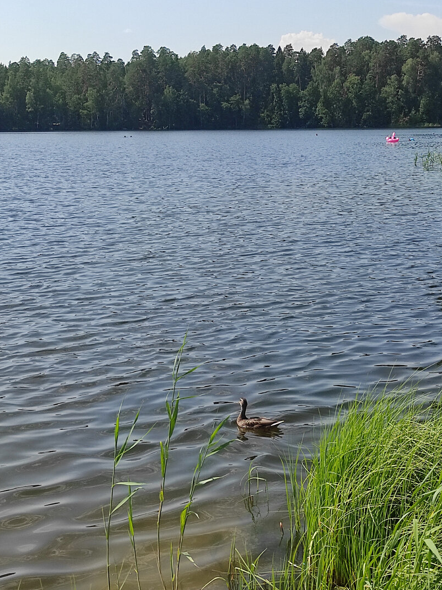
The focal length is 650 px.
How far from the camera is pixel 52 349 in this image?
9596 mm

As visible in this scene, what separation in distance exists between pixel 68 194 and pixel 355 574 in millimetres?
26836

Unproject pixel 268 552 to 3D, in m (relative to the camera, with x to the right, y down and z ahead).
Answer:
(0.36, 1.95, 4.87)

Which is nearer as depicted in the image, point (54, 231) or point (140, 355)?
point (140, 355)

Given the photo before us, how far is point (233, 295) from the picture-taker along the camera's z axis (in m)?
12.7

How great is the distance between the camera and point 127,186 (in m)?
32.4

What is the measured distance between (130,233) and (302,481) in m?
14.8

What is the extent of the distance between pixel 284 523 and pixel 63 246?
43.4ft

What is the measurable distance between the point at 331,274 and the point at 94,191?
18306 millimetres

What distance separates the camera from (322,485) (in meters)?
4.54

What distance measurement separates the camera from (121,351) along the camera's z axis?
9.57 meters

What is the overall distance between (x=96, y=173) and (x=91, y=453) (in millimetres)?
34530

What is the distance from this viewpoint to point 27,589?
4605 millimetres

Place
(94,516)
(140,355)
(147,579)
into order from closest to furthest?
(147,579), (94,516), (140,355)

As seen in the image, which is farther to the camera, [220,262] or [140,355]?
[220,262]

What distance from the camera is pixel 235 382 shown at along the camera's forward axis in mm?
8564

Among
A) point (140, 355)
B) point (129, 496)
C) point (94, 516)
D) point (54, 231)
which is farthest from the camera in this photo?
point (54, 231)

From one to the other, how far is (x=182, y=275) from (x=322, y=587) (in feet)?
35.8

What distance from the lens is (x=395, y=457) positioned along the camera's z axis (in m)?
4.64

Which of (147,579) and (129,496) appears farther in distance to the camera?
(147,579)

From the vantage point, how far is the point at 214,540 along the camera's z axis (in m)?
5.15

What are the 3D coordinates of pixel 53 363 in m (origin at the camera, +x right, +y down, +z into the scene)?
(-2.34, 0.96, 9.08)

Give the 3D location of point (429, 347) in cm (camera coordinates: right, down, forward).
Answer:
(312, 79, 967)
